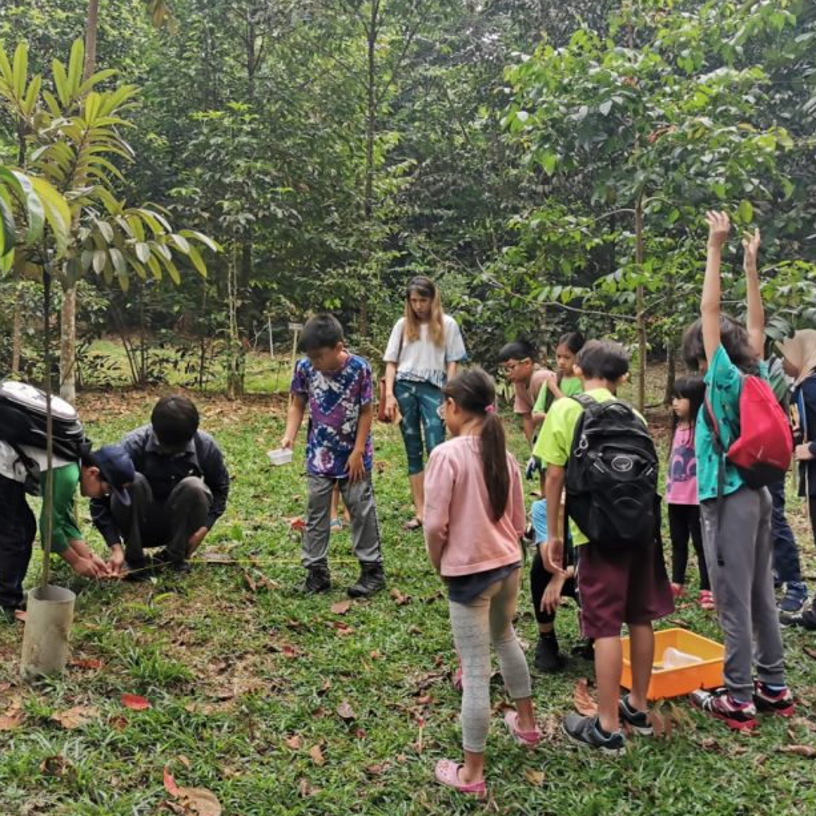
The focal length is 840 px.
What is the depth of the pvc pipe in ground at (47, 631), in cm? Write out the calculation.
Edge pixels: (52, 584), (42, 678)
Physical size ≈ 40.2 cm
Size in the image = √((52 − 42)² + (678 − 584)²) = 95 px
Depth = focal length × physical size / size in the image = 840 × 40.2 / 95 = 355.5 cm
